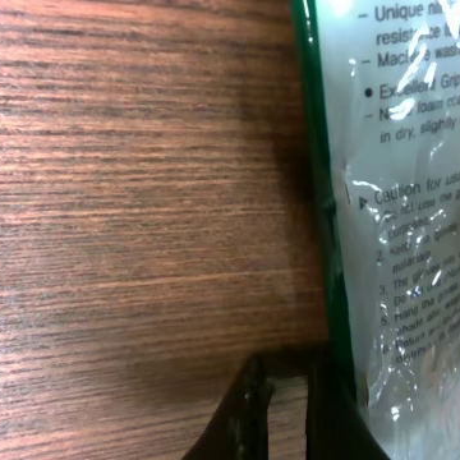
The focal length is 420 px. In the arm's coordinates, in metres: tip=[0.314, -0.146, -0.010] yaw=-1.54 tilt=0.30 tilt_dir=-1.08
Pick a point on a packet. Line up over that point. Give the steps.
Packet: at (433, 74)
Spot straight below the gripper: (277, 366)
Offset right in the image ≈ 0.024 m
Offset up in the image ≈ 0.066 m
Image right, in the arm's axes = (cos(yaw), sin(yaw)) = (cos(-1.54), sin(-1.54)) = (0.031, -1.000)
Image up, in the arm's axes = (-sin(yaw), cos(yaw)) = (1.000, 0.031)
Move = offset right × image right + offset up × image up = 0.024 × (0.031, -1.000) + 0.066 × (1.000, 0.031) = (0.067, -0.022) m
Target = tip + move = (0.314, -0.146) + (0.067, -0.022) = (0.381, -0.168) m
Length of the move = √(0.067² + (-0.022)²) = 0.071 m
Lined up before moving (within 0.02 m)? 0.071 ≥ 0.02, so no
